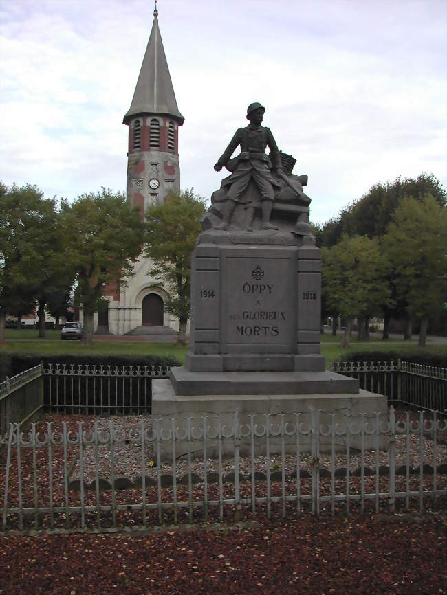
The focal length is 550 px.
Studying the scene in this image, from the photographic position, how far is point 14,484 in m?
6.65

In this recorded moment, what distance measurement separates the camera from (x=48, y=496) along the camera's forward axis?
5996 mm

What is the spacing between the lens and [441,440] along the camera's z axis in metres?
8.71

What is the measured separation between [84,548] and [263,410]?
368 cm

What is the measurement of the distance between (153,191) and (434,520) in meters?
48.9

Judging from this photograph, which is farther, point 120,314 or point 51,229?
point 120,314

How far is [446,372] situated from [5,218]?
25.8 m

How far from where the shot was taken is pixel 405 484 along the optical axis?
6.32 meters

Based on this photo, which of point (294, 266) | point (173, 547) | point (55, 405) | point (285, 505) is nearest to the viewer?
point (173, 547)

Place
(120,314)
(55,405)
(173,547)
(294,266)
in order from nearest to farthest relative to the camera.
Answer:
(173,547)
(294,266)
(55,405)
(120,314)

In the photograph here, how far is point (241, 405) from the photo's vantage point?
783cm

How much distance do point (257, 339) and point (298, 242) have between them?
1.80 m

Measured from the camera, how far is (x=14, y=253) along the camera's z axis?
99.5 feet

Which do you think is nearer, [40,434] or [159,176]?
[40,434]

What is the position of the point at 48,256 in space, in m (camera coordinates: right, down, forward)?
(-10.19, -2.38, 32.22)

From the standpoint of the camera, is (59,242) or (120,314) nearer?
(59,242)

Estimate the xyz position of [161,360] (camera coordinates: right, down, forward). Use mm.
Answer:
(-1443, 1459, 12836)

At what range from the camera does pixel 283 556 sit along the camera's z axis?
4.53 meters

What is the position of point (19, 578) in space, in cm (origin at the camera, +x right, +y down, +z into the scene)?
(-155, 214, 421)

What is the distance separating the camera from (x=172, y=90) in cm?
5338

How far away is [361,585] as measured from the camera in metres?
4.08

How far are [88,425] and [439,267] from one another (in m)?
26.5

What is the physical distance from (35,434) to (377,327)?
66.7 meters
